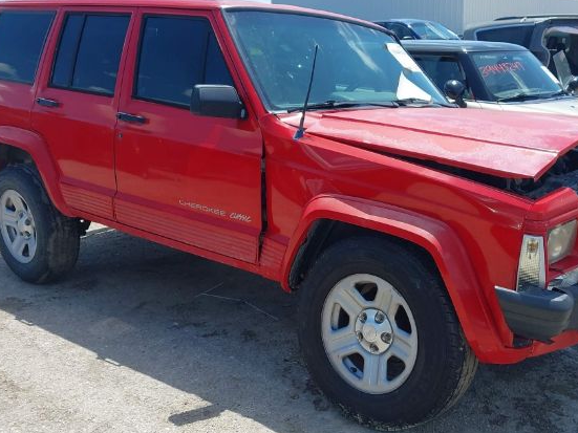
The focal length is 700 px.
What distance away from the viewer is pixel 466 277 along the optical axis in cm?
287

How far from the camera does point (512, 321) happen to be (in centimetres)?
278

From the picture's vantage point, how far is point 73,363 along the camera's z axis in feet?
13.4

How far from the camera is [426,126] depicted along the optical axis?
3.49m

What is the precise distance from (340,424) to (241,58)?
1.98 m

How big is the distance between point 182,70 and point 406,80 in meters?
1.44

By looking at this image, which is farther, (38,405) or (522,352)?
(38,405)

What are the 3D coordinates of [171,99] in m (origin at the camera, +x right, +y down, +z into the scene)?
(-0.68, -0.69, 4.15)

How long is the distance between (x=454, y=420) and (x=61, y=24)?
3.68 metres

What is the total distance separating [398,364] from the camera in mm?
3370

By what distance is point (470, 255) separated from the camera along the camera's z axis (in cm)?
290

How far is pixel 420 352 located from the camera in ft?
10.0

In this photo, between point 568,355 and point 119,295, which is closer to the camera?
point 568,355

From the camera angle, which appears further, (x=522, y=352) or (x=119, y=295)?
(x=119, y=295)

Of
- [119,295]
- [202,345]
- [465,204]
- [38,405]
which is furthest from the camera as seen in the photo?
[119,295]

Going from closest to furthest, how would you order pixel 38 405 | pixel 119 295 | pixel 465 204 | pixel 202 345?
pixel 465 204
pixel 38 405
pixel 202 345
pixel 119 295

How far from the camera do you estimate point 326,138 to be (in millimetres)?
3431

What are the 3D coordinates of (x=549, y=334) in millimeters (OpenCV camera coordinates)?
(1041, 475, 2746)

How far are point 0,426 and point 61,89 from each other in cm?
233

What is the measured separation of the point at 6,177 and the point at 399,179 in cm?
337

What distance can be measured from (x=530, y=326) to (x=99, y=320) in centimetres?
294

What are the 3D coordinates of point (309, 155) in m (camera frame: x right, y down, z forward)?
(0.10, -0.30, 3.42)

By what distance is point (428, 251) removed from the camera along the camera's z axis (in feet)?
9.77
